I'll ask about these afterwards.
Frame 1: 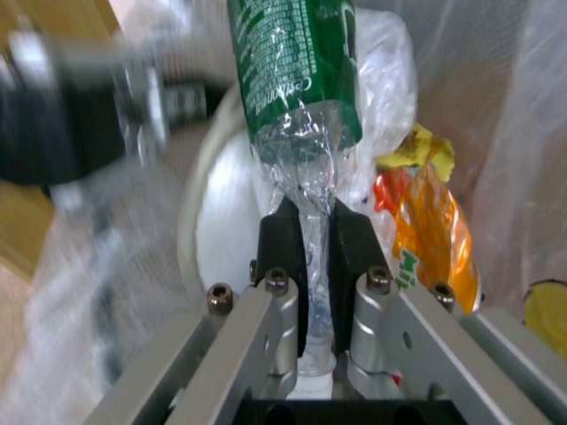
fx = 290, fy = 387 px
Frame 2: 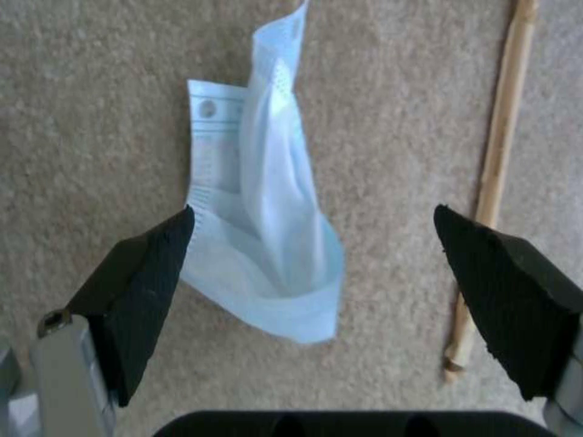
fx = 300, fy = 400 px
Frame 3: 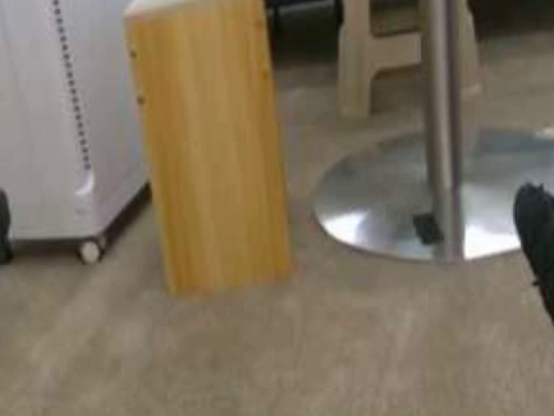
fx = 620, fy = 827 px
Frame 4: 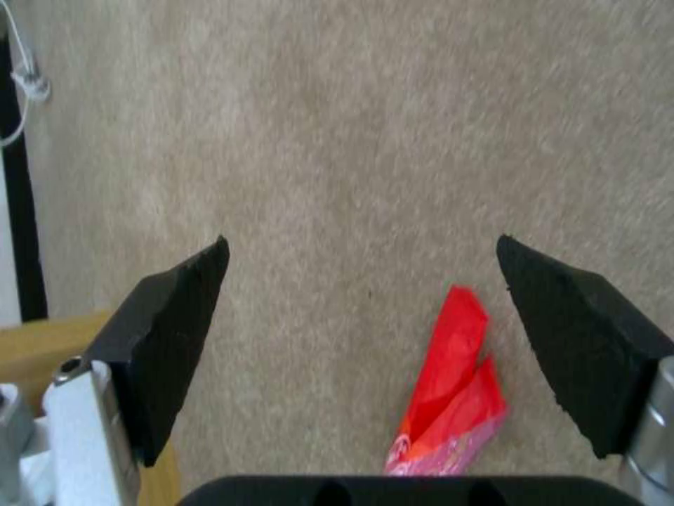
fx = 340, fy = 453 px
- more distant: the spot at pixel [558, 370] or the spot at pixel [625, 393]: The spot at pixel [558, 370]
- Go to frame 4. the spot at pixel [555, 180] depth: 0.226m
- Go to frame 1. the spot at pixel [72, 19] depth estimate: 0.463m
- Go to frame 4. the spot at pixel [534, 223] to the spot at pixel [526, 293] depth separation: 0.125m
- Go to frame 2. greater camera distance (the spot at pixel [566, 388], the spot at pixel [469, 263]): The spot at pixel [469, 263]
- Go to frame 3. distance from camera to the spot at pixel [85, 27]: 1.220m
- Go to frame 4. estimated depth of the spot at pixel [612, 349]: 0.076m
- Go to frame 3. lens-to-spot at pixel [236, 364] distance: 0.933m
